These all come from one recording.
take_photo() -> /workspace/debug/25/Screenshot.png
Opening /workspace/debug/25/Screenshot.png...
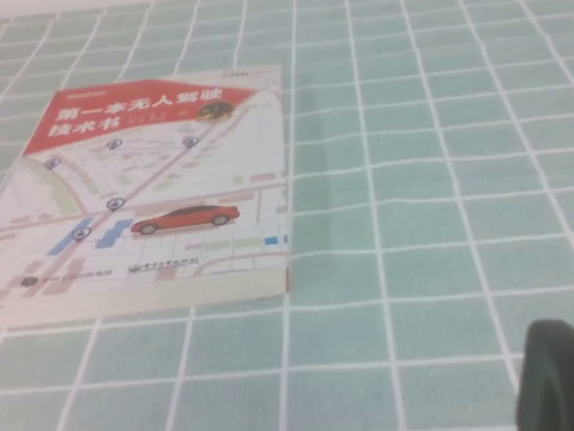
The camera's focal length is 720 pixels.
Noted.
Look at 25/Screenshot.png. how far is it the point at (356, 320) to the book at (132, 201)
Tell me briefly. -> approx 16cm
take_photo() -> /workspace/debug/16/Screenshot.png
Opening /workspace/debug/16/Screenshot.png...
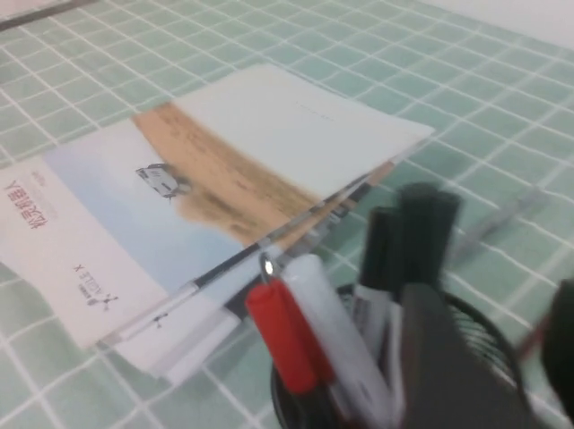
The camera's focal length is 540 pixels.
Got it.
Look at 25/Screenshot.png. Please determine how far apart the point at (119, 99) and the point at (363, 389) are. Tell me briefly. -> Around 33cm.
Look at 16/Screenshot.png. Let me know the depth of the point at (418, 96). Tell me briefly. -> 49cm.
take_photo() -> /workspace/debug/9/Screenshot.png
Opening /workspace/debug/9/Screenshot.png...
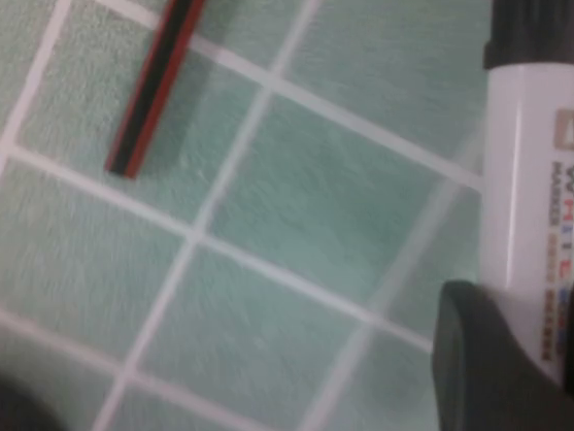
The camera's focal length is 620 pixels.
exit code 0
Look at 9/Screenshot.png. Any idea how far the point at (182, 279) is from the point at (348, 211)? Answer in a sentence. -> The distance is about 5cm.
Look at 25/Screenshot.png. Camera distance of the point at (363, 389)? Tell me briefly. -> Close to 31cm.
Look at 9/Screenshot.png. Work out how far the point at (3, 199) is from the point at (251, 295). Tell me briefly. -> Around 7cm.
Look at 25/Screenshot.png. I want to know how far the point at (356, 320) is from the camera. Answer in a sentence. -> The point at (356, 320) sits about 34cm away.
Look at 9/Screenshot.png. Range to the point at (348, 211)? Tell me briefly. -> Estimated at 16cm.
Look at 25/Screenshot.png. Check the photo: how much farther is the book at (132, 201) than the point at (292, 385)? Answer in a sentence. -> The book at (132, 201) is farther by 11cm.
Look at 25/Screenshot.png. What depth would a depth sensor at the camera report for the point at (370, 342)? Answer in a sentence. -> The depth is 33cm.
